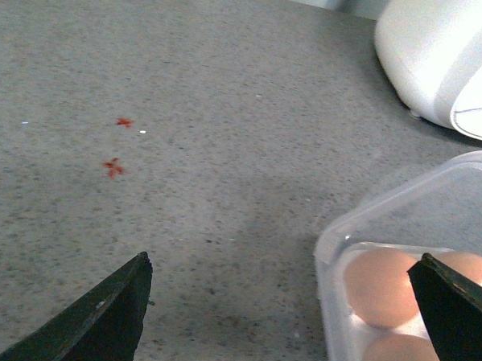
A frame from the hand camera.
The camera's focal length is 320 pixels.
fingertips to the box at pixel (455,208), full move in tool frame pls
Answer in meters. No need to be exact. Shift 0.18 m right, 0.08 m down and 0.17 m forward.
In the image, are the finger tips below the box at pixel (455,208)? Yes.
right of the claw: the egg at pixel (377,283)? Yes
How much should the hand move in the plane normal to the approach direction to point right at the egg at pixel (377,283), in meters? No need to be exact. You'd move 0.05 m right and 0.04 m down.
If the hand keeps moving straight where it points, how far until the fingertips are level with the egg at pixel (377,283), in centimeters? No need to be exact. It's 4 cm.
